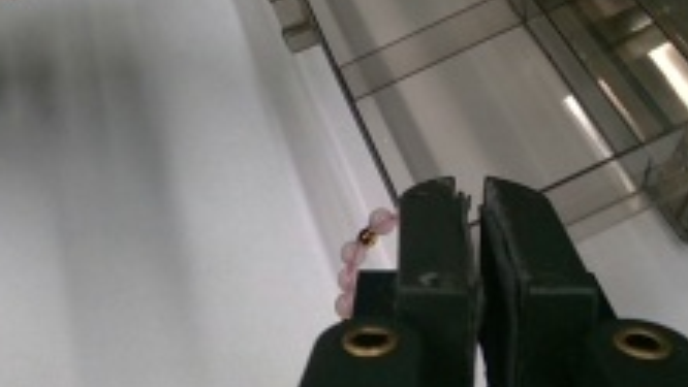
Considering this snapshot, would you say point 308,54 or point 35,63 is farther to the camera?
point 35,63

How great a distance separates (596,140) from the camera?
0.236m

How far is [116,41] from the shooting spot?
0.309m

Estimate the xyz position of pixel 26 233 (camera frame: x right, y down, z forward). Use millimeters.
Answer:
(-120, 15, 265)

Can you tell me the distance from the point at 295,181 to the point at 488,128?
0.243ft

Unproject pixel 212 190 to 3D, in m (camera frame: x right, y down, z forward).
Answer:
(-0.049, -0.001, 0.259)

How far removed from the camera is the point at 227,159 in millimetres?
264

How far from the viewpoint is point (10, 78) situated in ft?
1.016

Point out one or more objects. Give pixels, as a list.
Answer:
- pink beaded bracelet [354, 258]

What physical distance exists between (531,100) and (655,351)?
196mm

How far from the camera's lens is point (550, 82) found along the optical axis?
253mm

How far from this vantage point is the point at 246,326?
0.228 meters

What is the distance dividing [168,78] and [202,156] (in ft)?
0.151

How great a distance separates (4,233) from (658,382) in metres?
0.259

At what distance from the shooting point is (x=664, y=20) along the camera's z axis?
0.171 meters

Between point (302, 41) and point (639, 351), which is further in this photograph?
point (302, 41)

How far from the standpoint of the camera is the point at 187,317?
0.234 m

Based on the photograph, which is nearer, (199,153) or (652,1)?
(652,1)
